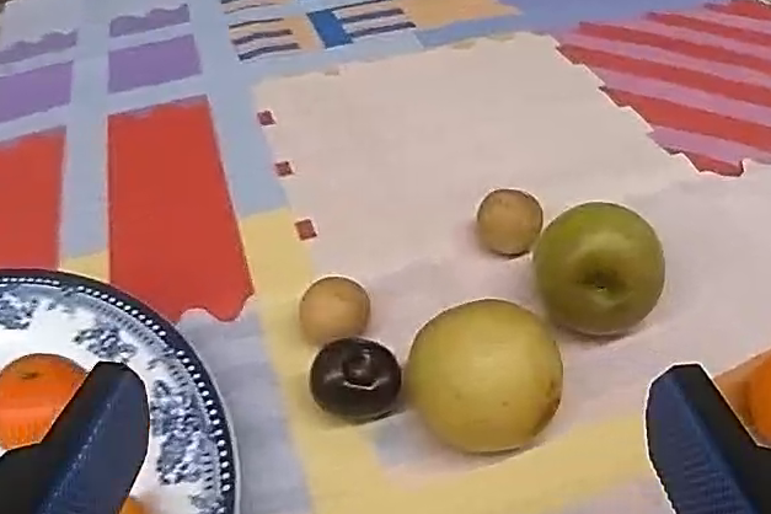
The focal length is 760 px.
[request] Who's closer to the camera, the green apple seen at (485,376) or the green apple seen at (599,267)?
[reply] the green apple seen at (485,376)
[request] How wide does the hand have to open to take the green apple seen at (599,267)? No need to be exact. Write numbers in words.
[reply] two inches
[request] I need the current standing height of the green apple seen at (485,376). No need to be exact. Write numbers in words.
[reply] two inches
